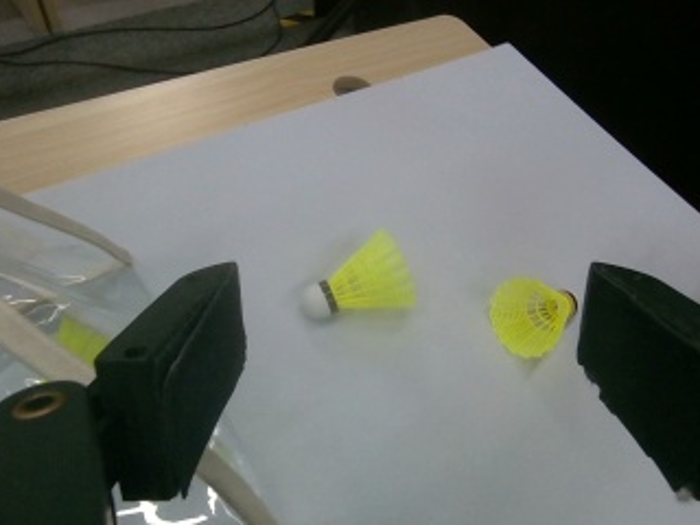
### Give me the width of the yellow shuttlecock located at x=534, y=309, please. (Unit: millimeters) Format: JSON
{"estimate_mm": 58}

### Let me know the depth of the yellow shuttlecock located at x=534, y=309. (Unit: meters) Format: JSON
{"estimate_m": 0.39}

